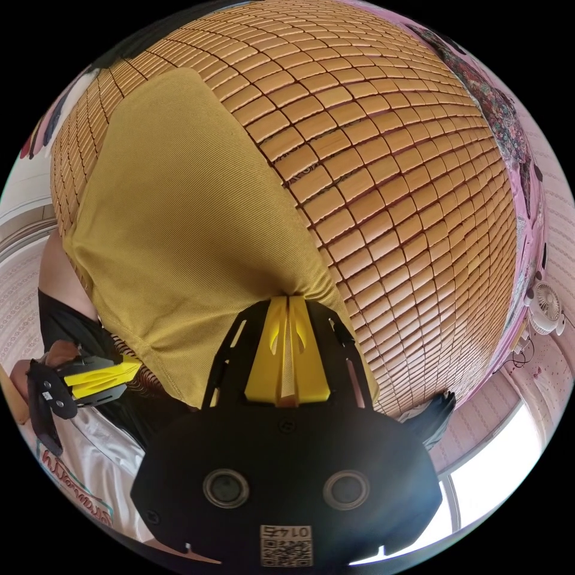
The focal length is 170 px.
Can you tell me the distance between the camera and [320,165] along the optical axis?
12.8 centimetres

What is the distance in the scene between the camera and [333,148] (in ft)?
0.39

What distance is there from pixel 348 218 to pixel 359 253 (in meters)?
0.04

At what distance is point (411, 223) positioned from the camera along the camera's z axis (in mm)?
151

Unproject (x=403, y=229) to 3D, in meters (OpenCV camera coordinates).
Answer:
(0.130, -0.072, 0.155)

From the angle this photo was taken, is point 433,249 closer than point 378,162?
No

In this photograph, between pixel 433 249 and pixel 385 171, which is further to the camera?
pixel 433 249

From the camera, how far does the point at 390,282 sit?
181 millimetres

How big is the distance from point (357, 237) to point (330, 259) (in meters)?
0.04

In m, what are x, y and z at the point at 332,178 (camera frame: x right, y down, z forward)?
(0.041, -0.109, 0.134)

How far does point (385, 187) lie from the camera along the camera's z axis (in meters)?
0.14

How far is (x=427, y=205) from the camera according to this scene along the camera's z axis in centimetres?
14.0

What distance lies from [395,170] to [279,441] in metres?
0.23

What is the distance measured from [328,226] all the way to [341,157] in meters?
0.07

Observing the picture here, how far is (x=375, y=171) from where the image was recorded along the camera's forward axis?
0.422ft

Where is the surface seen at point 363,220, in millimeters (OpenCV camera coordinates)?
(77, -74, 152)

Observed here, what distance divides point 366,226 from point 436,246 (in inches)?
4.38

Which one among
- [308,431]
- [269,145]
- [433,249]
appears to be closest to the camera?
[308,431]

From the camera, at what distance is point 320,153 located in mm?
122

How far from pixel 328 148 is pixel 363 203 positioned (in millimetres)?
65

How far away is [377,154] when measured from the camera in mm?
120

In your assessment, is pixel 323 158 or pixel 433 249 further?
pixel 433 249

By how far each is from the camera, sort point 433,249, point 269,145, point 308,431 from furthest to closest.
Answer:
point 433,249 → point 269,145 → point 308,431
